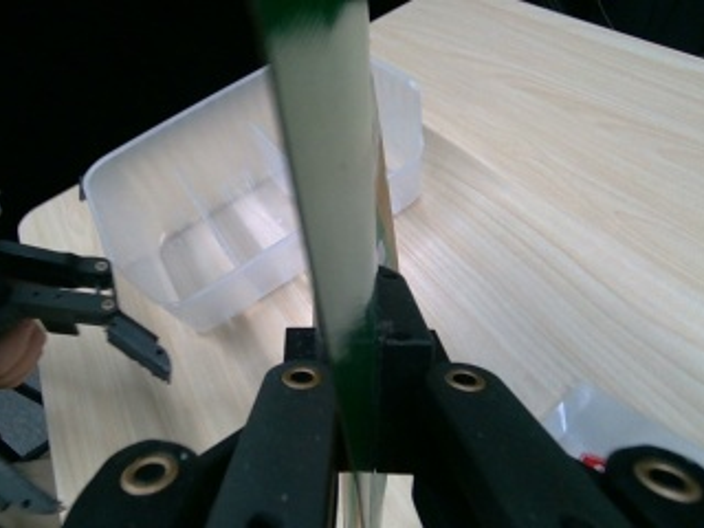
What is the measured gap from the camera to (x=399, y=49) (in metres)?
0.546

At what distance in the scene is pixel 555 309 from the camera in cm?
31.1

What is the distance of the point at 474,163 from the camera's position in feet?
1.335

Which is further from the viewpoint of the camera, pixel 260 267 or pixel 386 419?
pixel 260 267

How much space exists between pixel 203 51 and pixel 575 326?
899 mm

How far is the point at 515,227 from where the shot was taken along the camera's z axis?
35.7cm

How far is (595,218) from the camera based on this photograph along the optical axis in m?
0.348

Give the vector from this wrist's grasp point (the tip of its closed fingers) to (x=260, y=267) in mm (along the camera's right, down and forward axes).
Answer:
(-62, -6, 213)

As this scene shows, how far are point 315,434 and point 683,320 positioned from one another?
11.86 inches

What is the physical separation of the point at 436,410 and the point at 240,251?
349 millimetres

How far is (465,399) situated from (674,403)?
253 mm

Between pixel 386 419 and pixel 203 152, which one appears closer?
pixel 386 419

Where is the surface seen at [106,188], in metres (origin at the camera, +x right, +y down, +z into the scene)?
(-0.195, -0.060, 0.361)

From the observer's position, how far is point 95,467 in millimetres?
302

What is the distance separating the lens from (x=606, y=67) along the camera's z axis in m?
0.450

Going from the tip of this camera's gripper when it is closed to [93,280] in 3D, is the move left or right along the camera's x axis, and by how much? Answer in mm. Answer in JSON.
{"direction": "left", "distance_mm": 134}

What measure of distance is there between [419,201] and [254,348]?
176 millimetres

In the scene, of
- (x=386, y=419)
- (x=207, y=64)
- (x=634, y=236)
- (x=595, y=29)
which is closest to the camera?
(x=386, y=419)

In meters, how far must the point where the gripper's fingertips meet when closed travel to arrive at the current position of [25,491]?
0.170

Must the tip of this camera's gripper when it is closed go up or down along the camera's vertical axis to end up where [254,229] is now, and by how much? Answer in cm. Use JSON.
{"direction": "up", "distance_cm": 3.8}

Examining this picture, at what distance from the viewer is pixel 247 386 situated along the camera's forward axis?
32.0 cm

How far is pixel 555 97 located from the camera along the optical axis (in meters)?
0.438

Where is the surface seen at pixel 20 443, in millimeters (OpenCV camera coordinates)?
(-780, 423, 1046)

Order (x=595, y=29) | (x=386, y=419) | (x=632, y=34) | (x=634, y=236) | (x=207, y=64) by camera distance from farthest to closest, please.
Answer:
(x=632, y=34), (x=207, y=64), (x=595, y=29), (x=634, y=236), (x=386, y=419)

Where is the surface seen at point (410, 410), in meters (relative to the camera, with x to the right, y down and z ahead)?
(0.009, 0.024, 0.078)

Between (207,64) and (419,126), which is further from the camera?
(207,64)
